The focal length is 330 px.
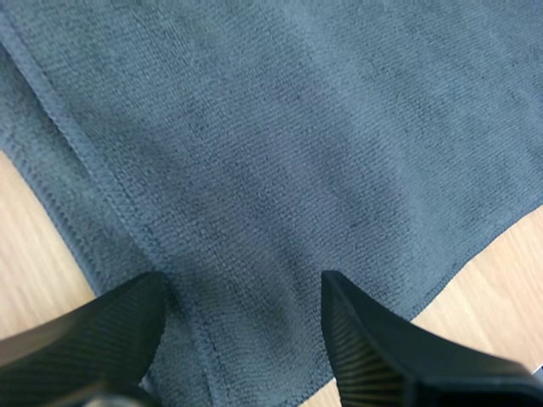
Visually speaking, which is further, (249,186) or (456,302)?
(456,302)

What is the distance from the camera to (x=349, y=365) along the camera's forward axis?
0.068 meters

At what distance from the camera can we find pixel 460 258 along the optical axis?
168 millimetres

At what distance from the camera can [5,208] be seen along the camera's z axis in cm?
11.4

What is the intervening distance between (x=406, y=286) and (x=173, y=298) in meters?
0.108

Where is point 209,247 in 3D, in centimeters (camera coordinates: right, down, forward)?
(-2.0, 1.4, 9.9)

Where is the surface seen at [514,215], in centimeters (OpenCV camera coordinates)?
(13.1, 0.8, 18.1)

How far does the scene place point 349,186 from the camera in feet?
0.484

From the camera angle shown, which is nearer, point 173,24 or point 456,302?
point 173,24

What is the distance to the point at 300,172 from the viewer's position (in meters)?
0.138

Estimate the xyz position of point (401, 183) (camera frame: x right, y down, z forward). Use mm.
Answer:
(59, -9, 155)

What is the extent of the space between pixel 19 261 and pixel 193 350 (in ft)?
0.236

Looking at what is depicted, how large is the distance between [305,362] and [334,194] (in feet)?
0.227

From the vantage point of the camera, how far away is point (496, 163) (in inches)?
7.02

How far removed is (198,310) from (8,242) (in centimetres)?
7.5

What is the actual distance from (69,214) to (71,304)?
3.5cm

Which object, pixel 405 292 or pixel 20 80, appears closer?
pixel 20 80

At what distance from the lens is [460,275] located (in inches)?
6.87

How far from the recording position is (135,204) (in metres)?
0.093

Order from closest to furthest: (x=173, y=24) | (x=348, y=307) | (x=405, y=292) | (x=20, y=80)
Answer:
(x=348, y=307) < (x=20, y=80) < (x=173, y=24) < (x=405, y=292)

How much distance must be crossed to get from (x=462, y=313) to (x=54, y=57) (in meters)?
0.207

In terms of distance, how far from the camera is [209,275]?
0.322ft

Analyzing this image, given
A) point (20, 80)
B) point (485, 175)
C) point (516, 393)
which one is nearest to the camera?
point (516, 393)
